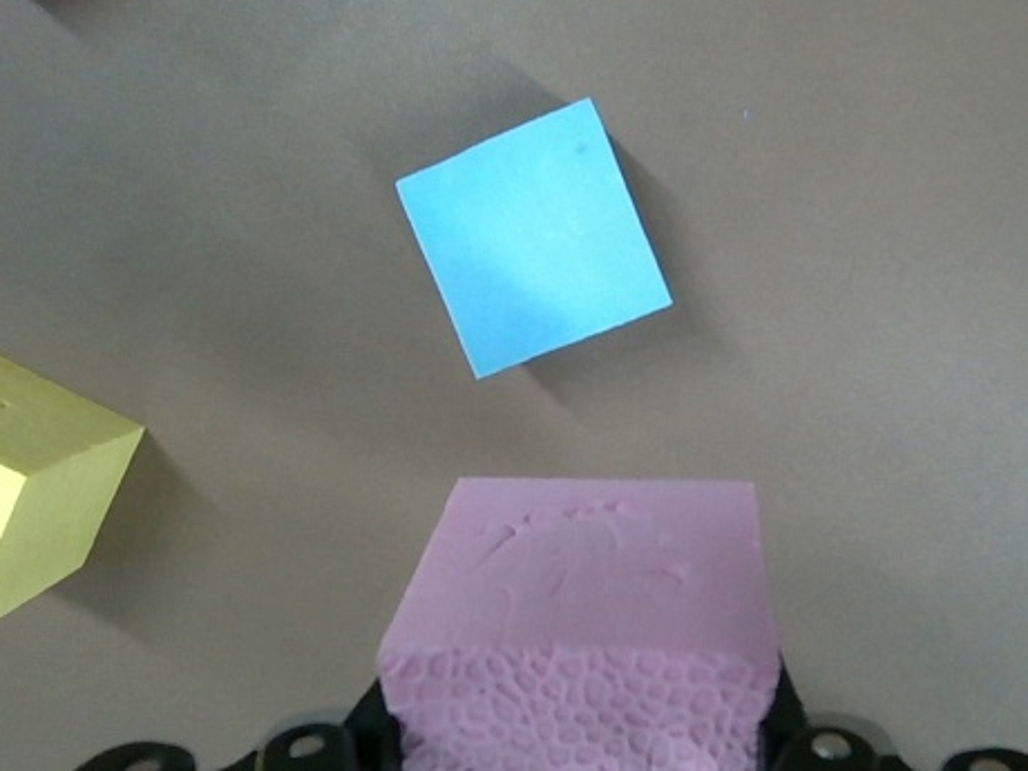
- If you measured from the camera, would the pink block at (582, 642) or the light blue block at (528, 226) be closer?
- The pink block.
- how wide the light blue block at (528, 226) is? I need it in meters.
- 0.059 meters.
